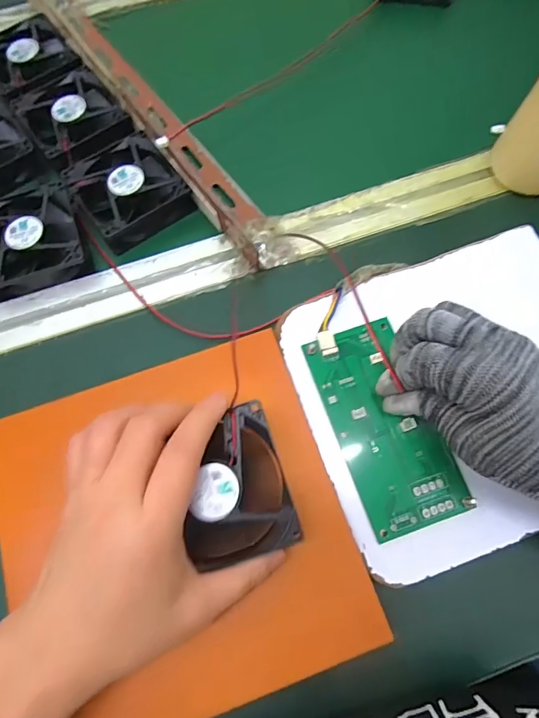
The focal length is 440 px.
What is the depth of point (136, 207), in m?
0.35
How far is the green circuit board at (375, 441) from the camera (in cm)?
28.5
